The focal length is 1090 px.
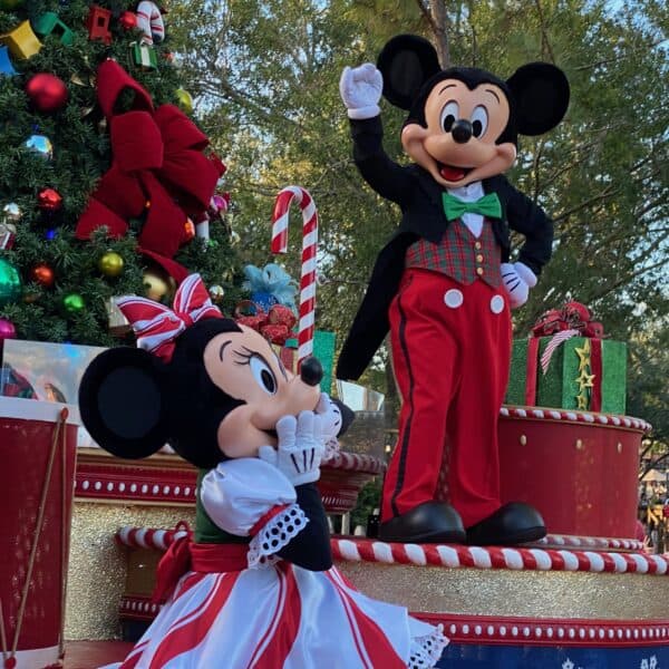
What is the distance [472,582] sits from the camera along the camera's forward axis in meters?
3.08

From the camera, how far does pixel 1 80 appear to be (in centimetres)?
411

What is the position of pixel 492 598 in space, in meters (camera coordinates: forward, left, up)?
(3.09, -0.45, -0.75)

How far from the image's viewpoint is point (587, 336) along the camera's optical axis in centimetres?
456

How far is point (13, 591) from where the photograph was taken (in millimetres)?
2463

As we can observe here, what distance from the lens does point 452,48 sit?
11.2 m

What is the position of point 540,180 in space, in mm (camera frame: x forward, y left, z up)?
(11328, -2140, 1606)

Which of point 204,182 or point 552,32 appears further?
point 552,32

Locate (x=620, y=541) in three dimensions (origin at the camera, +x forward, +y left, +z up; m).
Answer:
(4.05, -1.06, -0.77)

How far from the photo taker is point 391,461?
135 inches

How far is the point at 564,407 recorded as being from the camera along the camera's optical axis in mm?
4180

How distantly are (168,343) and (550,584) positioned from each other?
4.44 feet

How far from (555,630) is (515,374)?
1.42 m

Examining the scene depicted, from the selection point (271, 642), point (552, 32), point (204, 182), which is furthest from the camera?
point (552, 32)

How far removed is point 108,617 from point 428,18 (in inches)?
256

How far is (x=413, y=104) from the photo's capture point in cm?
382

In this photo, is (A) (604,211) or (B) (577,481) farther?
(A) (604,211)

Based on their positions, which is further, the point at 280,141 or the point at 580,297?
the point at 280,141

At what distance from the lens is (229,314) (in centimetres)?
475

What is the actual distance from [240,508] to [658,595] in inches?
66.5

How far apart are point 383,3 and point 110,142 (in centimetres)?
527

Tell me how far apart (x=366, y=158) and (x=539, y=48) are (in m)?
5.65

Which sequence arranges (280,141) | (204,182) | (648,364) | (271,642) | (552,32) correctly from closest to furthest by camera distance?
1. (271,642)
2. (204,182)
3. (552,32)
4. (280,141)
5. (648,364)
